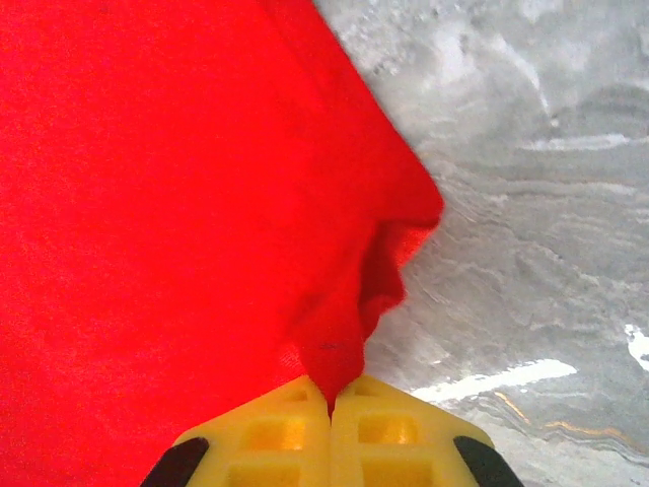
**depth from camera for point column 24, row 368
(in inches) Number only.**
8.6

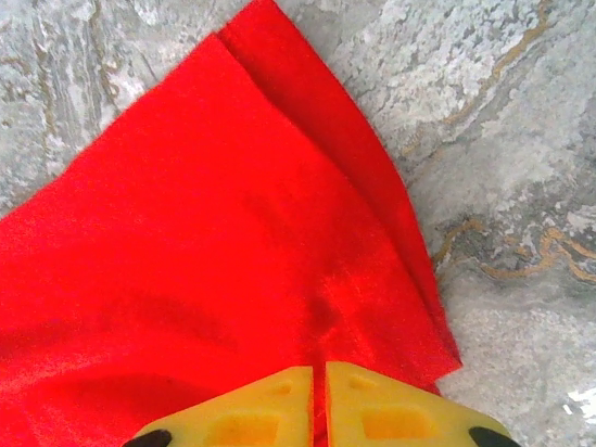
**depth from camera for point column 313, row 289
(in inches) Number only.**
4.8

